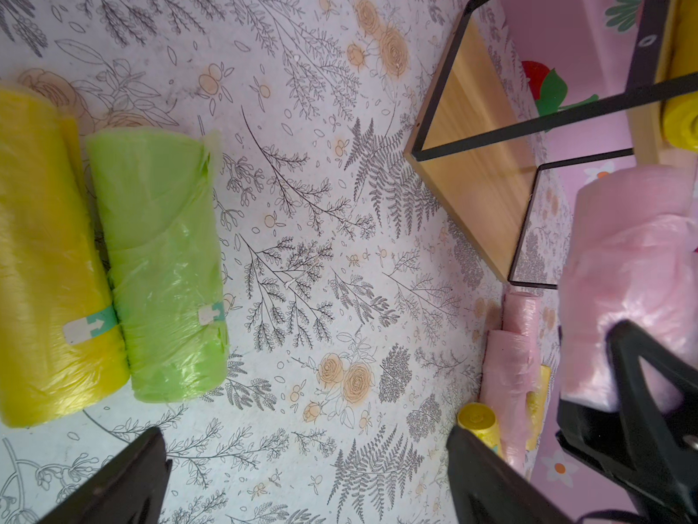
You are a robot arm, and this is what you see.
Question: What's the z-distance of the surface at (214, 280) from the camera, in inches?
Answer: 6.0

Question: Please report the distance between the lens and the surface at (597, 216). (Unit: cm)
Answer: 21.2

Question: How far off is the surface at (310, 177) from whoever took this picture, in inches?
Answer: 9.7

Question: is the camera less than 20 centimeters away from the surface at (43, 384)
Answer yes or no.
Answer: yes

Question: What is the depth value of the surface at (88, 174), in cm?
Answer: 14.5

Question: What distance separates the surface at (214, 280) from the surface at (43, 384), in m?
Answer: 0.082

